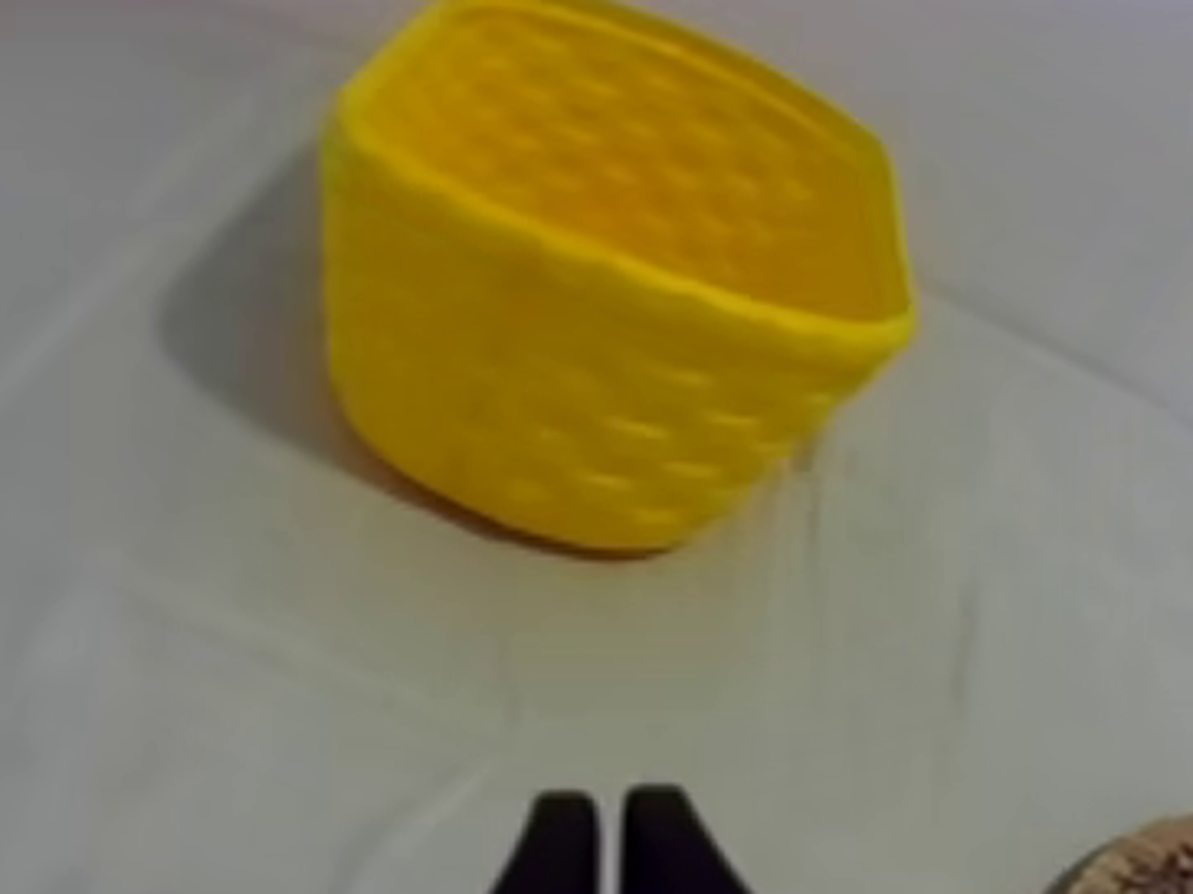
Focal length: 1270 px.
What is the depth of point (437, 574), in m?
0.41
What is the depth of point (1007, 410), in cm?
62.6
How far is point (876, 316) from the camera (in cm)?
41.2
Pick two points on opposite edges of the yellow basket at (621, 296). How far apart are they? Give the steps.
Actual span ≈ 17.4 cm
Edge pixels: (329, 144), (839, 399)
Apparent span = √((839 - 329)² + (399 - 144)²) = 570 px
